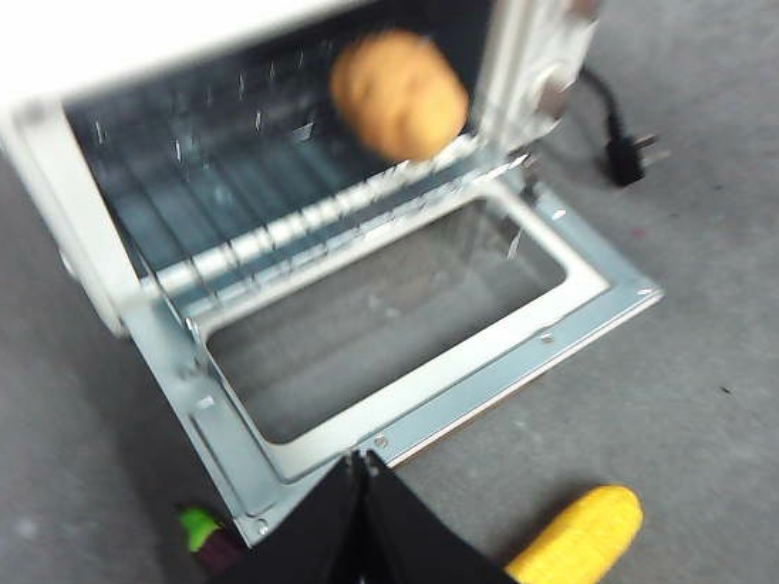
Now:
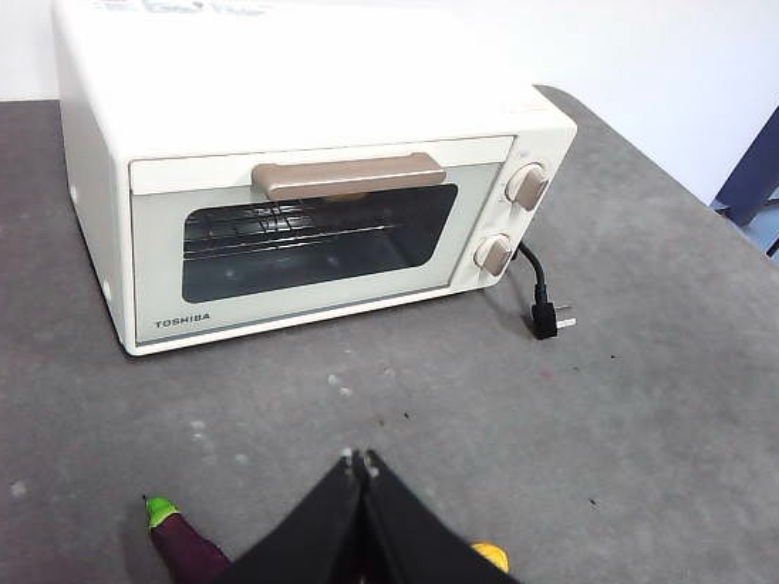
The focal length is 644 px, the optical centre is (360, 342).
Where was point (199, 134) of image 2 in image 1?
[98, 27]
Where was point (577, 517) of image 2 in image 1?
[711, 415]
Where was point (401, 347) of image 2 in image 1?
[449, 240]
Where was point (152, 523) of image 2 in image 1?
[191, 546]
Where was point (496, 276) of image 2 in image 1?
[557, 119]
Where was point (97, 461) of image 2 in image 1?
[113, 473]
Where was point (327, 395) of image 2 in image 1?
[371, 324]
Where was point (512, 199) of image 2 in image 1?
[565, 11]
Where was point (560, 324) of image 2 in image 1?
[645, 162]
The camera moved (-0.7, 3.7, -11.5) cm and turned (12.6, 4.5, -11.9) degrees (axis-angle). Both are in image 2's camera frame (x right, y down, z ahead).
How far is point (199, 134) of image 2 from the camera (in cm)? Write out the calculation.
Same point in image 1: (98, 27)
Lens distortion: small
Without the rotation = (98, 27) rotated by (-12.6, -4.5, 11.9) degrees = (116, 132)
Disparity in x = 116 - 199 = -83 px
Pixels from centre = 116 - 360 = -244 px
Depth = (focal length * move right - pixels from centre * move ahead) / disparity = (644 * (-0.7) - (-244) * (-11.5)) / (-83) = (-450.8 - 2806) / (-83) = -3256.8 / (-83) = 39.2 cm
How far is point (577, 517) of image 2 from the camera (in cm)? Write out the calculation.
Same point in image 1: (711, 415)
Lens distortion: small
Without the rotation = (711, 415) rotated by (-12.6, -4.5, 11.9) degrees = (630, 627)
Disparity in y = 627 - 517 = 110 px
Pixels from centre = 627 - 342 = 285 px
Depth = (focal length * move down - pixels from centre * move ahead) / disparity = (644 * 3.7 - 285 * (-11.5)) / 110 = (2382.8 - (-3277.5)) / 110 = 5660.3 / 110 = 51.5 cm
